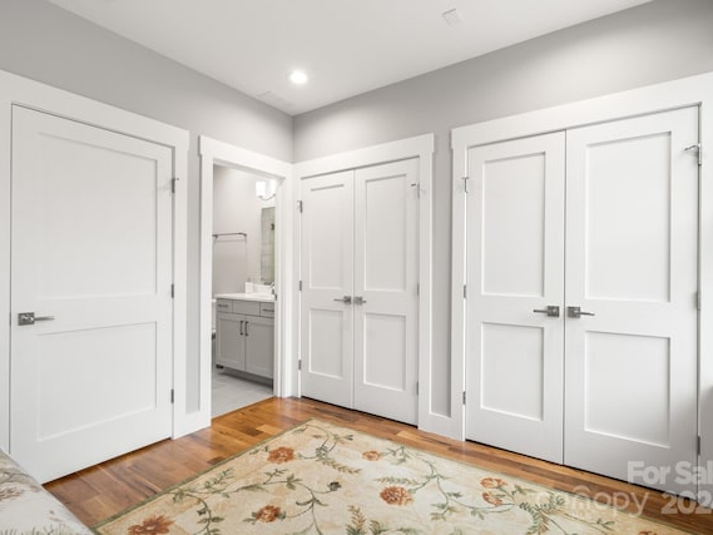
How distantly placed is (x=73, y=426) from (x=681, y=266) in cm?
358

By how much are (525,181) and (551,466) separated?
5.96 feet

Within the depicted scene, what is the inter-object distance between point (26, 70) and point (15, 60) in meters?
0.06

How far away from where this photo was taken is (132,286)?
103 inches

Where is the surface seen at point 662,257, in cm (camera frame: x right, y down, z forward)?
(169, -6, 217)

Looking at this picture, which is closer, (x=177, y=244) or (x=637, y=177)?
(x=637, y=177)

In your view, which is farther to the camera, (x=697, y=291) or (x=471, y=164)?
(x=471, y=164)

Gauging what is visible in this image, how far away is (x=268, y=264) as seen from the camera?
4.94 meters

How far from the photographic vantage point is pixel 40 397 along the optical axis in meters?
2.21

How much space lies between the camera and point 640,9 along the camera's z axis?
7.27ft

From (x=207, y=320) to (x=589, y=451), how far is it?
8.98 ft

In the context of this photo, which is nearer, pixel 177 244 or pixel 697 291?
pixel 697 291

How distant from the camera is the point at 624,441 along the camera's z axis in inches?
88.8

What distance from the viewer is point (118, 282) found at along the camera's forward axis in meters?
2.54

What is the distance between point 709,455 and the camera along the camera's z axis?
2.03 m

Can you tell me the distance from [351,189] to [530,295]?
5.49ft

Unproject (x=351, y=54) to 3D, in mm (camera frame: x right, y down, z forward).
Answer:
(-35, -1497, 2750)

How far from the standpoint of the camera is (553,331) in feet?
8.13

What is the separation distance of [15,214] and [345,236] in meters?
2.18

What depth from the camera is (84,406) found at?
94.0 inches

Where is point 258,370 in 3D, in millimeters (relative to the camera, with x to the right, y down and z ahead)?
(-1024, 1076, 4096)
